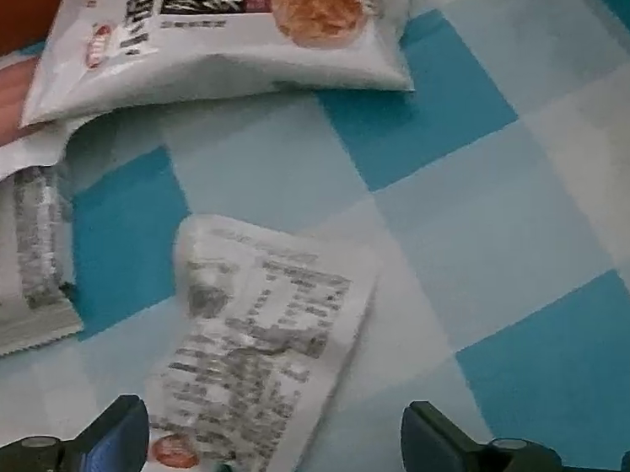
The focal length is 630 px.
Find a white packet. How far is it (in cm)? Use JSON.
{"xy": [277, 304], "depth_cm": 18.8}
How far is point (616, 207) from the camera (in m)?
0.17
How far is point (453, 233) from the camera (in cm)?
18.1
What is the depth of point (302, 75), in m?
0.20
